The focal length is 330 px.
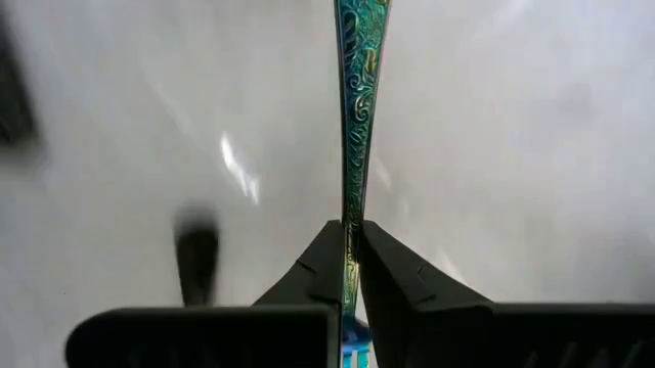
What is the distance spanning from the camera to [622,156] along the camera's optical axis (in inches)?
7.04

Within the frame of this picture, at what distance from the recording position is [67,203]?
152 millimetres

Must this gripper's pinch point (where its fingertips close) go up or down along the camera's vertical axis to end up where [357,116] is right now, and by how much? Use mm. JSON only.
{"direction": "up", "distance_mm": 36}

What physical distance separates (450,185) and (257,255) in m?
0.102

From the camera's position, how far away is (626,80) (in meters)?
0.177

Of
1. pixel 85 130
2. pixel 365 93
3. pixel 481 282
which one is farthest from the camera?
pixel 481 282

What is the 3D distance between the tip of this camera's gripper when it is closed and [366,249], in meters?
0.022

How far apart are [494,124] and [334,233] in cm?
12.2

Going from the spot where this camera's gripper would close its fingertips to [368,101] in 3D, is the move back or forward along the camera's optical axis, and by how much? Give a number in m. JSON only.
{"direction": "back", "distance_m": 0.020}

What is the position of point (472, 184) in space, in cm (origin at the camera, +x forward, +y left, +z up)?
(17.1, -7.5, -0.2)

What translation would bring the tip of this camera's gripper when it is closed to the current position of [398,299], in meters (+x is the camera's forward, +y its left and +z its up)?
(-0.045, -0.004, -0.004)

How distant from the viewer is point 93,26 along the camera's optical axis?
150 millimetres

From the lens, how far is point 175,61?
15.4cm

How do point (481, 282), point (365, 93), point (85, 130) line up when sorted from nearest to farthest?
point (365, 93), point (85, 130), point (481, 282)

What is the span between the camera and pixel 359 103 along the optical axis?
88 millimetres

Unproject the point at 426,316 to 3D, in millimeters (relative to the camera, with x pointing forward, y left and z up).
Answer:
(53, -16, -21)

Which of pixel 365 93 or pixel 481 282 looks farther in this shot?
pixel 481 282

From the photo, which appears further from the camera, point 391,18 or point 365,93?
point 391,18

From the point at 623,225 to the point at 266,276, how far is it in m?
0.194

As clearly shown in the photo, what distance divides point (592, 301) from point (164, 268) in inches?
8.85

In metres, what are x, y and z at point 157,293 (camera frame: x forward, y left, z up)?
(0.157, 0.080, -0.053)

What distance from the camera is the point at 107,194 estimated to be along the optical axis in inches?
6.04

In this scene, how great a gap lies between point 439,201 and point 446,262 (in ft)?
0.103

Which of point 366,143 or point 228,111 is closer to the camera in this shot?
point 366,143

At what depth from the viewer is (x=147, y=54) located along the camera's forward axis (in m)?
0.153

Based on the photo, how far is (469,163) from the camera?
0.170 metres

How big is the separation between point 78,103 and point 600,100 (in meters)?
0.260
